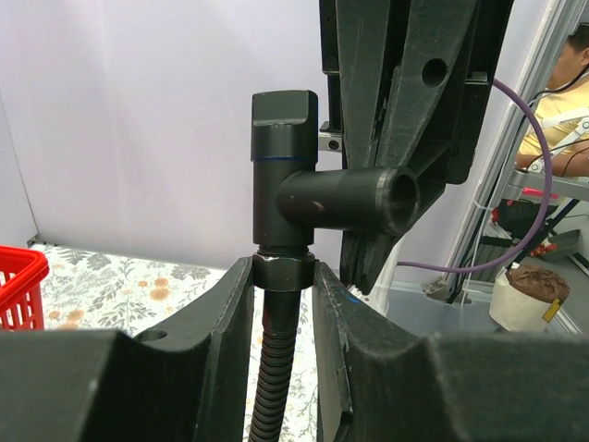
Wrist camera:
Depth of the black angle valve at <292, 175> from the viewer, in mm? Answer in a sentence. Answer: From where the picture was taken, the black angle valve at <292, 175> is about 130 mm away.
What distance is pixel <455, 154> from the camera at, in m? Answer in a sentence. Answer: The depth of pixel <455, 154> is 0.170 m.
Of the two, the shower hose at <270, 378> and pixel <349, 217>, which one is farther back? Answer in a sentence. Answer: From the camera's viewpoint, the farther of the shower hose at <270, 378> and pixel <349, 217> is the shower hose at <270, 378>.
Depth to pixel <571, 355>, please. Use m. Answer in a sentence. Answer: The camera sees pixel <571, 355> at a depth of 0.034 m.
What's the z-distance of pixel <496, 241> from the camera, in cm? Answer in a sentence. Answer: Pixel <496, 241> has a depth from the camera of 109.9 cm.
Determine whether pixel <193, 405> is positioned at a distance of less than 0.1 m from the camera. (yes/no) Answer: Yes
